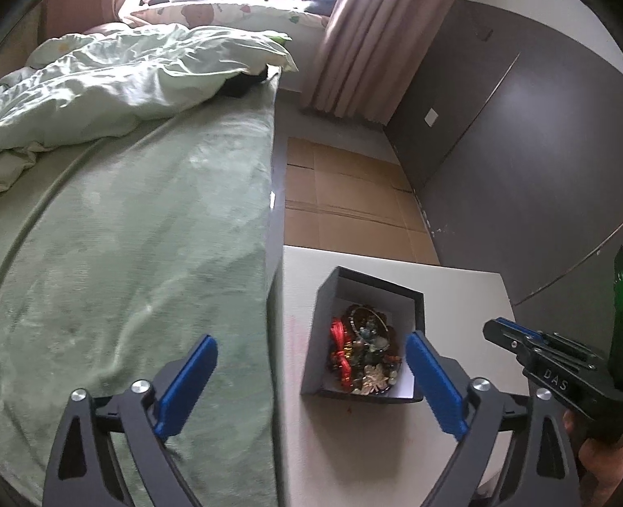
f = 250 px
(1) the depth at the surface at (x=134, y=254), in centimeters? Number only.
Solution: 23.6
(2) how far is the surface at (x=144, y=89) from the surface at (x=260, y=80) in real life
Give it in centimeters. Number only.
Solution: 31.9
(3) Is the surface at (x=260, y=80) less than 130 cm out from the lens?
Solution: yes
